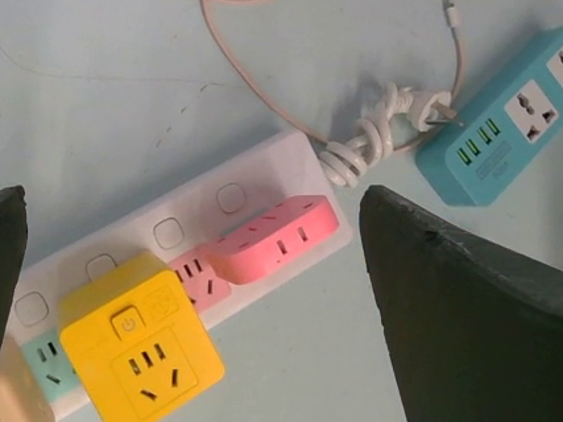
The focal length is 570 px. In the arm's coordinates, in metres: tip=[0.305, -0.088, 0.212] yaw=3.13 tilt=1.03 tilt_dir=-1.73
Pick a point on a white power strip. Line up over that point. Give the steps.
White power strip: pixel (273, 173)
Where the gripper would land: (118, 208)
Error right in the picture ≈ 0.088 m
Error up in the picture ≈ 0.021 m
Picture right, in the arm's axes = (cos(yaw), sin(yaw)) = (cos(3.13), sin(3.13)) = (-1.000, 0.012)
Picture up, in the arm's axes = (-sin(yaw), cos(yaw)) = (-0.012, -1.000)
Move = error right * picture right + error up * picture up = 0.088 * (-1.000, 0.012) + 0.021 * (-0.012, -1.000) = (-0.088, -0.020) m
Target = tip + move = (0.305, -0.088) + (-0.088, -0.020) = (0.217, -0.108) m
Distance to move = sqrt((-0.088)^2 + (-0.020)^2) = 0.090 m
Lined up before moving (within 0.02 m)? 0.090 >= 0.02, so no
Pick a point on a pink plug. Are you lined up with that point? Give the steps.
Pink plug: pixel (277, 236)
Where the gripper would land: (118, 208)
Error right in the picture ≈ 0.067 m
Error up in the picture ≈ -0.014 m
Picture right, in the arm's axes = (cos(yaw), sin(yaw)) = (cos(3.13), sin(3.13)) = (-1.000, 0.012)
Picture up, in the arm's axes = (-sin(yaw), cos(yaw)) = (-0.012, -1.000)
Move = error right * picture right + error up * picture up = 0.067 * (-1.000, 0.012) + (-0.014) * (-0.012, -1.000) = (-0.067, 0.015) m
Target = tip + move = (0.305, -0.088) + (-0.067, 0.015) = (0.238, -0.073) m
Distance to move = sqrt((-0.067)^2 + 0.015^2) = 0.069 m
Lined up (within 0.02 m)? 0.069 >= 0.02, so no
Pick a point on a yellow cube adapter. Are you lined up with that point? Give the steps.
Yellow cube adapter: pixel (137, 344)
Where the gripper would land: (118, 208)
Error right in the picture ≈ 0.001 m
Error up in the picture ≈ -0.060 m
Picture right, in the arm's axes = (cos(yaw), sin(yaw)) = (cos(3.13), sin(3.13)) = (-1.000, 0.012)
Picture up, in the arm's axes = (-sin(yaw), cos(yaw)) = (-0.012, -1.000)
Move = error right * picture right + error up * picture up = 0.001 * (-1.000, 0.012) + (-0.060) * (-0.012, -1.000) = (0.000, 0.060) m
Target = tip + move = (0.305, -0.088) + (0.000, 0.060) = (0.305, -0.028) m
Distance to move = sqrt(0.000^2 + 0.060^2) = 0.060 m
Lined up (within 0.02 m)? 0.060 >= 0.02, so no
